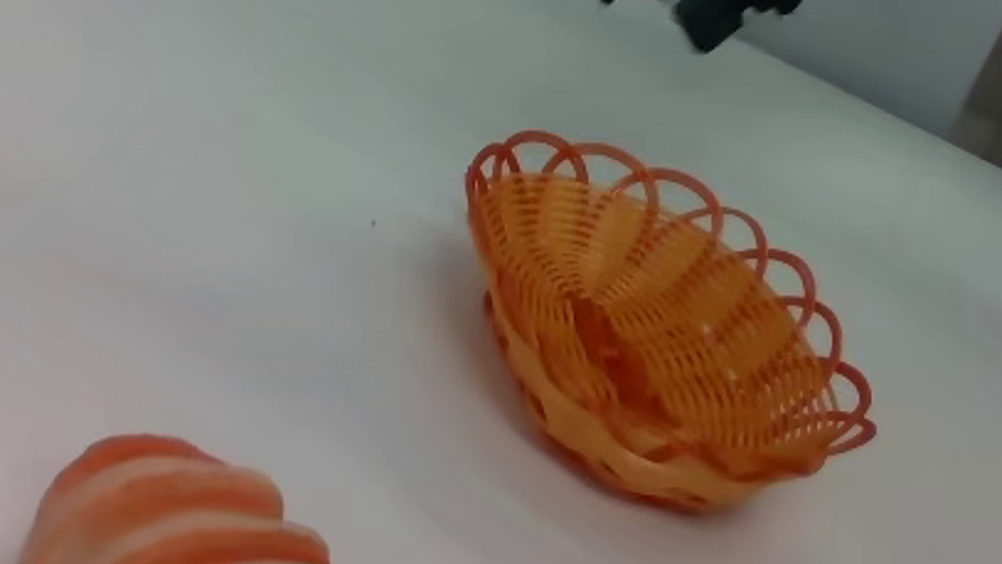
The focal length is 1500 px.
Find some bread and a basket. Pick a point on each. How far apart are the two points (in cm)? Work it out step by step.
Bread: at (190, 557), depth ≈ 30.1 cm
Basket: at (656, 314), depth ≈ 48.8 cm
Difference across the image ≈ 11.0 cm
Depth difference = 48.8 - 30.1 = 18.7 cm
Distance = sqrt(difference across the image^2 + depth difference^2) = sqrt(11.0^2 + 18.7^2) = 21.7 cm
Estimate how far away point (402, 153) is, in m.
0.591
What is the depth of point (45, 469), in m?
0.363
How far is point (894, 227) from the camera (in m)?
0.703
